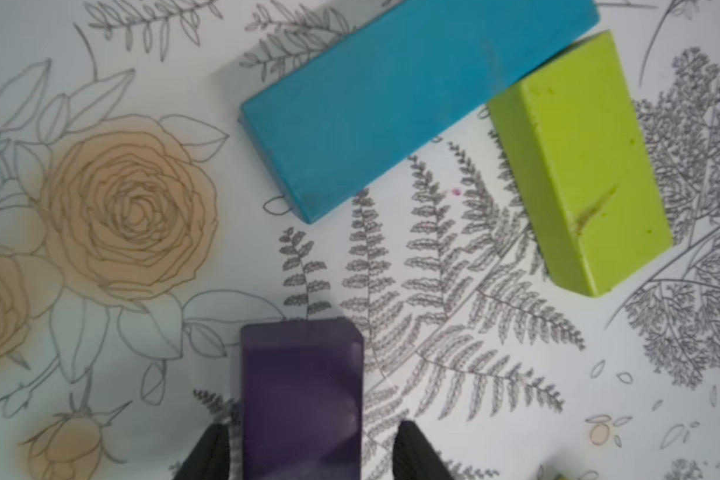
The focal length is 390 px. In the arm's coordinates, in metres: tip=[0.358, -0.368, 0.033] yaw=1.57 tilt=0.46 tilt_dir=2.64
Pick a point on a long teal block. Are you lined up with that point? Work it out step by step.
Long teal block: pixel (406, 76)
Where the gripper would land: (305, 440)
Error right in the image ≈ 0.022 m
Error up in the image ≈ 0.081 m
Image right, in the arm's axes = (cos(yaw), sin(yaw)) = (cos(1.57), sin(1.57)) = (0.001, 1.000)
Image up, in the arm's axes = (-sin(yaw), cos(yaw)) = (-1.000, 0.001)
Move = error right × image right + error up × image up = 0.022 × (0.001, 1.000) + 0.081 × (-1.000, 0.001) = (-0.081, 0.022) m
Goal = tip + move = (0.358, -0.368) + (-0.081, 0.022) = (0.277, -0.346) m
Distance to move = √((-0.081)² + 0.022²) = 0.084 m
Lined up (within 0.02 m)? 0.084 ≥ 0.02, so no
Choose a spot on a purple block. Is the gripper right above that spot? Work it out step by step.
Purple block: pixel (301, 357)
Where the gripper would land: (305, 440)
Error right in the image ≈ -0.002 m
Error up in the image ≈ 0.021 m
Image right, in the arm's axes = (cos(yaw), sin(yaw)) = (cos(1.57), sin(1.57)) = (0.001, 1.000)
Image up, in the arm's axes = (-sin(yaw), cos(yaw)) = (-1.000, 0.001)
Move = error right × image right + error up × image up = -0.002 × (0.001, 1.000) + 0.021 × (-1.000, 0.001) = (-0.021, -0.002) m
Goal = tip + move = (0.358, -0.368) + (-0.021, -0.002) = (0.337, -0.370) m
Distance to move = √((-0.021)² + (-0.002)²) = 0.021 m
Lined up (within 0.02 m)? 0.021 ≥ 0.02, so no
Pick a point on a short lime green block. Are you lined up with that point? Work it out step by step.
Short lime green block: pixel (566, 124)
Where the gripper would land: (305, 440)
Error right in the image ≈ 0.066 m
Error up in the image ≈ 0.072 m
Image right, in the arm's axes = (cos(yaw), sin(yaw)) = (cos(1.57), sin(1.57)) = (0.001, 1.000)
Image up, in the arm's axes = (-sin(yaw), cos(yaw)) = (-1.000, 0.001)
Move = error right × image right + error up × image up = 0.066 × (0.001, 1.000) + 0.072 × (-1.000, 0.001) = (-0.072, 0.066) m
Goal = tip + move = (0.358, -0.368) + (-0.072, 0.066) = (0.286, -0.302) m
Distance to move = √((-0.072)² + 0.066²) = 0.098 m
Lined up (within 0.02 m)? 0.098 ≥ 0.02, so no
